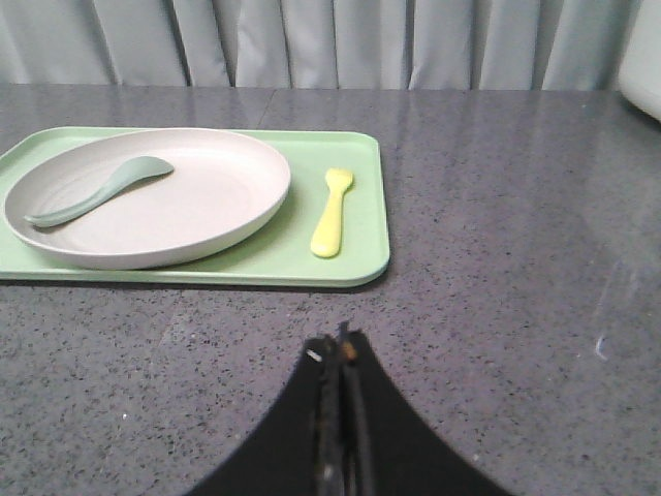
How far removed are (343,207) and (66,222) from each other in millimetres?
228

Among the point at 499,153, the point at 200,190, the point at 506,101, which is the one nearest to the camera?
the point at 200,190

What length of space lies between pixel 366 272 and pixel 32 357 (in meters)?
0.209

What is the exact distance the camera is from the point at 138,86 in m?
0.738

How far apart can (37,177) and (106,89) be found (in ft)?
1.103

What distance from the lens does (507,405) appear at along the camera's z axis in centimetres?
27.1

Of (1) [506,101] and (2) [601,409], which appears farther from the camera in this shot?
(1) [506,101]

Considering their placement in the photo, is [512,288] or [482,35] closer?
[512,288]

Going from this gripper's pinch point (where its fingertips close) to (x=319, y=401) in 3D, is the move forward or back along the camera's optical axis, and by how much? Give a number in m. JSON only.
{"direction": "back", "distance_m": 0.032}

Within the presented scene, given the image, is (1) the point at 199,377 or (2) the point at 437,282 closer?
(1) the point at 199,377

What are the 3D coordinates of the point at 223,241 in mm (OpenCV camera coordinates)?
(-73, 4, 357)

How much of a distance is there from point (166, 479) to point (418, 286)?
197 mm

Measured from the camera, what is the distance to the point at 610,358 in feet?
0.980

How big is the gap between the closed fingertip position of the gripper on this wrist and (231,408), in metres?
0.172

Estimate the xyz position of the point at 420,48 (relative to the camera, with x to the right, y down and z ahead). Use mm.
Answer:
(130, -261, 711)

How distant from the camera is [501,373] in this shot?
11.38 inches

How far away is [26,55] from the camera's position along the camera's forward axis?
0.750 meters

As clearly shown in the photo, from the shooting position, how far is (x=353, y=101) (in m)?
0.684

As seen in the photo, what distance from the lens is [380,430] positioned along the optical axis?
0.076 meters

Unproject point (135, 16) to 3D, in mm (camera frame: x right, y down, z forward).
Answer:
(-264, -303, 707)

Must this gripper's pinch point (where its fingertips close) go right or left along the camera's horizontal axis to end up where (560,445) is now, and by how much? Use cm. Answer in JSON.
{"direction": "right", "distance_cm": 11.1}

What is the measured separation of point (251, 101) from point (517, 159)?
352mm

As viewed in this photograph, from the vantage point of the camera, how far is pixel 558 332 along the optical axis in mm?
317

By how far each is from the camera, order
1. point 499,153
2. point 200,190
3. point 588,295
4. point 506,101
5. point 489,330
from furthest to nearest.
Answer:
point 506,101 > point 499,153 > point 200,190 > point 588,295 > point 489,330

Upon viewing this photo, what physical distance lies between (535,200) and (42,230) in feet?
1.349

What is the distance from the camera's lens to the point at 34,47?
2.438 ft

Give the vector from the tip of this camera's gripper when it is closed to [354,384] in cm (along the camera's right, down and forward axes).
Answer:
(0.2, -0.6, -2.7)
